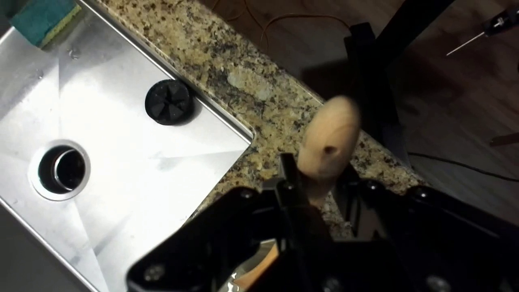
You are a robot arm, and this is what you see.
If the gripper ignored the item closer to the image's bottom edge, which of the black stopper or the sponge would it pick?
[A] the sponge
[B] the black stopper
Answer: A
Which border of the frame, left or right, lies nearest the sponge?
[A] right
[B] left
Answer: B
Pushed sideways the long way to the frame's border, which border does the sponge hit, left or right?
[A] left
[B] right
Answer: B
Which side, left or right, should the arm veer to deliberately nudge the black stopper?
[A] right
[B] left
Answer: B
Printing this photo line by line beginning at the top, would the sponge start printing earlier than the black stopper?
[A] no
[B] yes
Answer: B
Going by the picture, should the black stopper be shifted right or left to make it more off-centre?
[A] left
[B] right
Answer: A
